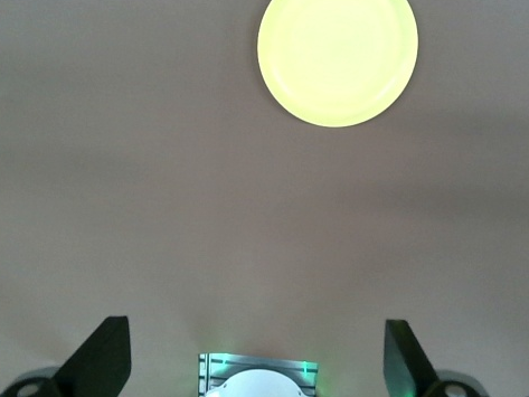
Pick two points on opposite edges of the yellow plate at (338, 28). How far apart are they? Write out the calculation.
True span ≈ 18.6 cm
Edges: (257, 44), (417, 44)
Span in the image = 417 - 257 = 160 px
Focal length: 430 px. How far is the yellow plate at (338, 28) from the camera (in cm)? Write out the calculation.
Distance = focal length · true span / span in the image = 430 · 18.6 / 160 = 50.0 cm
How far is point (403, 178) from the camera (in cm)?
57.6
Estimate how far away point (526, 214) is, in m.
0.590
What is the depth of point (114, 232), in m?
0.620
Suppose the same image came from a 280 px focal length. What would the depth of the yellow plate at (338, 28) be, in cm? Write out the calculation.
Distance = focal length · true span / span in the image = 280 · 18.6 / 160 = 32.5 cm
